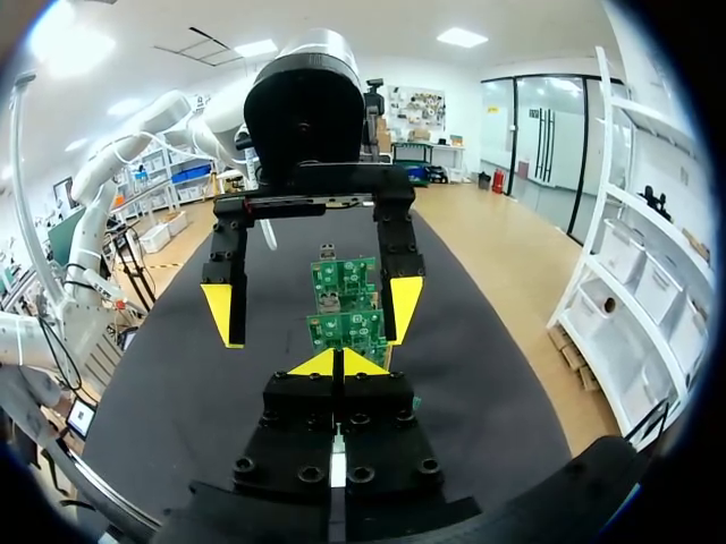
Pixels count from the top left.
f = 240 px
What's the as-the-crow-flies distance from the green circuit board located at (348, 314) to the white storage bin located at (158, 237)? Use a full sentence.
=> The green circuit board located at (348, 314) and the white storage bin located at (158, 237) are 3292 mm apart.
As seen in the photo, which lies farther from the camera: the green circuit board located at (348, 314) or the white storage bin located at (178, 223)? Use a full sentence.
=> Of the pair the green circuit board located at (348, 314) and the white storage bin located at (178, 223), the one farther out is the white storage bin.
